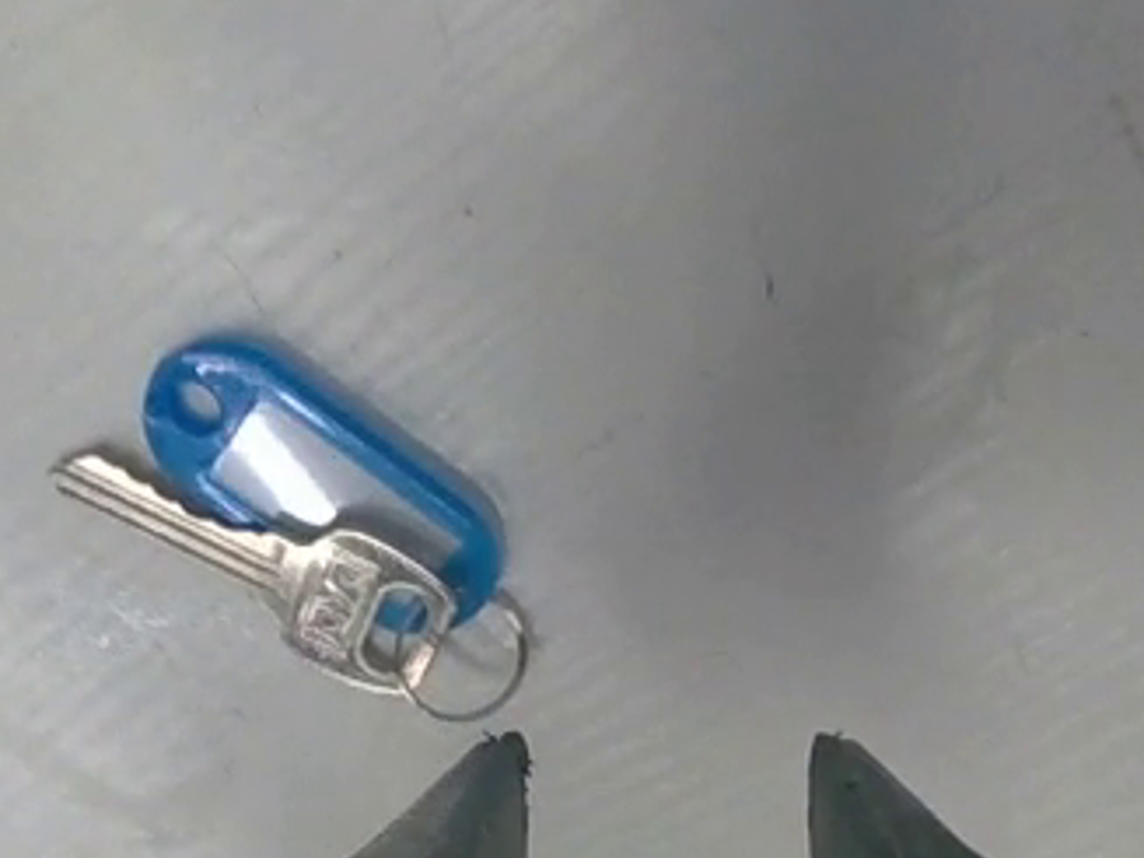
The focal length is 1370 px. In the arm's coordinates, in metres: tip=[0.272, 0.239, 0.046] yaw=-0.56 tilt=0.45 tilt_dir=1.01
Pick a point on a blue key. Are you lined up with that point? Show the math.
Blue key: at (257, 436)
Where the gripper would land: (667, 633)
Gap right in the picture ~ -0.051 m
Gap up in the picture ~ 0.028 m
Picture right, in the arm's axes = (cos(yaw), sin(yaw)) = (cos(-0.56), sin(-0.56)) = (0.847, -0.531)
Picture up, in the arm's axes = (-sin(yaw), cos(yaw)) = (0.531, 0.847)
Move = gap right * picture right + gap up * picture up = -0.051 * (0.847, -0.531) + 0.028 * (0.531, 0.847) = (-0.028, 0.051) m
Target = tip + move = (0.272, 0.239) + (-0.028, 0.051) = (0.244, 0.290) m
Length of the move = sqrt((-0.028)**2 + 0.051**2) = 0.058 m
Lined up (within 0.02 m)? 0.058 >= 0.02, so no
